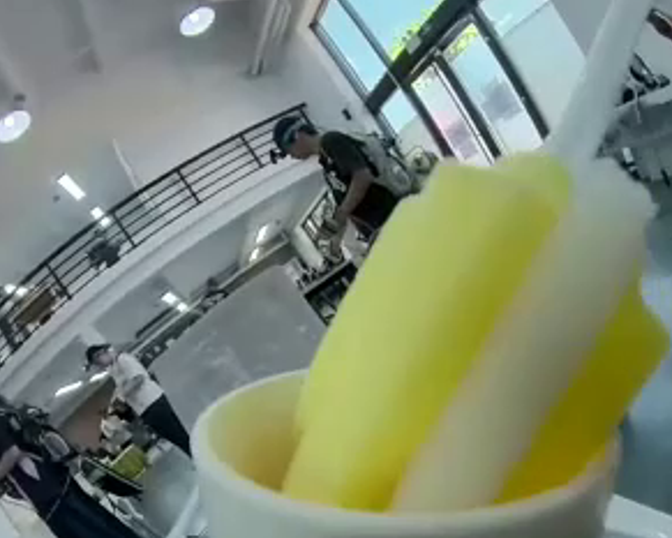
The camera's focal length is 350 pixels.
<question>How far is the point at (490, 121) from where the picture was taken?</question>
<answer>From the look of it, the point at (490, 121) is 412 cm from the camera.</answer>
<question>please estimate depth for the point at (442, 151)</question>
<answer>From the lens, the point at (442, 151) is about 497 cm away.</answer>
<question>What's the camera's distance to the point at (202, 72)?</question>
<answer>From the look of it, the point at (202, 72) is 578 cm from the camera.</answer>
<question>I need to know: is the point at (185, 137) nearer the camera than the point at (426, 98) is? (yes/no)</question>
<answer>No</answer>
<question>Is the camera more than 1000 cm away from the point at (303, 49)? (yes/no)</question>
<answer>No</answer>
